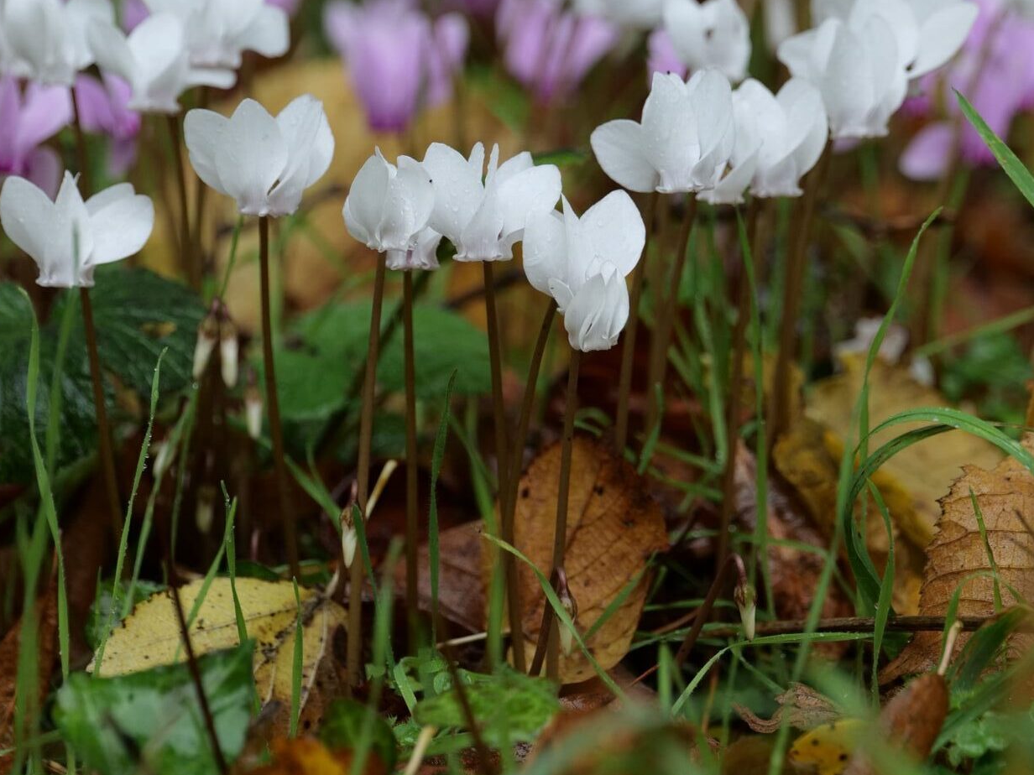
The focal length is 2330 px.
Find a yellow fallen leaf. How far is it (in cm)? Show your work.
Position in the image: (225, 632)
Edge pixels: (112, 629), (331, 647)
Size in pixels = √((331 - 112)² + (647 - 629)²) = 220 px
True size ≈ 3.9 cm
Depth = focal length · true size / size in pixels = 2330 · 3.9 / 220 = 41.3 cm
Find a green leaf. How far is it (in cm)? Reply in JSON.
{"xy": [2, 376], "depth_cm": 44.0}
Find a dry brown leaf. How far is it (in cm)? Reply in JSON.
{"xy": [1019, 532], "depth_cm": 42.3}
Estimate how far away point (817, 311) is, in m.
0.548
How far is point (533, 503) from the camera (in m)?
0.439
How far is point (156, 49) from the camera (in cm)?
42.5
